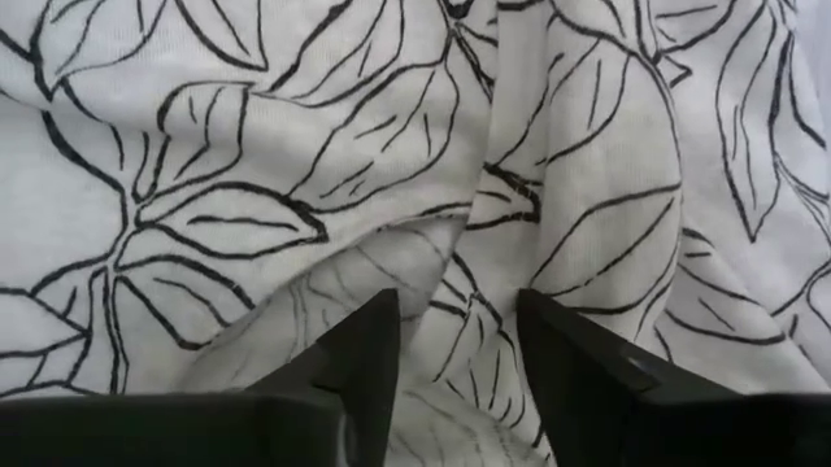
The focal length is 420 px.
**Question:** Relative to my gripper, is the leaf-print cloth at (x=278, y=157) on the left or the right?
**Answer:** Left

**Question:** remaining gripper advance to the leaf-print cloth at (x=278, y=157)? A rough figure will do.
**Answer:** 0.01 m

